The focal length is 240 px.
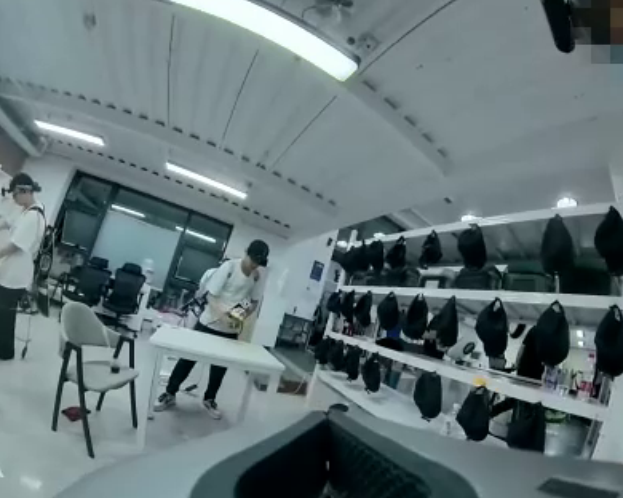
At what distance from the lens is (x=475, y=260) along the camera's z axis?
45.21 inches

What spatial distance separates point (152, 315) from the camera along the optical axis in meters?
3.932

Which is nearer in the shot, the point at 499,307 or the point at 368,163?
the point at 499,307

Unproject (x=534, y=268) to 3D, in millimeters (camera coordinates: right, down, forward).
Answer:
(1207, 56, 1023)

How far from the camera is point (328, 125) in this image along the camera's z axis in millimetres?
2326

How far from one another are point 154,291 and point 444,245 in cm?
490.2

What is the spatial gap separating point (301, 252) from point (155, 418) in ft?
13.513

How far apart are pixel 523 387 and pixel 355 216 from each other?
3.048 meters

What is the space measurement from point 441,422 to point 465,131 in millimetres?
2241

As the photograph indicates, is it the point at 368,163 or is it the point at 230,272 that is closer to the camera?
the point at 230,272

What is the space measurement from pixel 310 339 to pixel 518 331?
4.234 metres

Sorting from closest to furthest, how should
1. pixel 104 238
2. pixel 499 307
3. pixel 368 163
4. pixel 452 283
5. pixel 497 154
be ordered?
pixel 499 307 < pixel 452 283 < pixel 497 154 < pixel 368 163 < pixel 104 238

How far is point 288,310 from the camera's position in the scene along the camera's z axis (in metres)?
4.897

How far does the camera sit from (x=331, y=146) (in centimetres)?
260.9

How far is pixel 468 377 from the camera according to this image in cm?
91.4

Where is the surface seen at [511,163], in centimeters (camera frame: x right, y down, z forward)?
(168.7, -80.8, 169.9)

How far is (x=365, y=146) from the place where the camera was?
2.453 m

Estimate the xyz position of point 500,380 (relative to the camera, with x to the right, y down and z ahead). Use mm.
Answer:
(869, 566, 808)

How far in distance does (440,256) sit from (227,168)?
288.5 centimetres

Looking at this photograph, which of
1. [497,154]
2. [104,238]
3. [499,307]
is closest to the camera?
[499,307]

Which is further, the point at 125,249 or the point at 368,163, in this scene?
the point at 125,249

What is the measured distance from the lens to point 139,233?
167.32 inches

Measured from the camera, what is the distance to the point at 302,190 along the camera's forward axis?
3664 mm
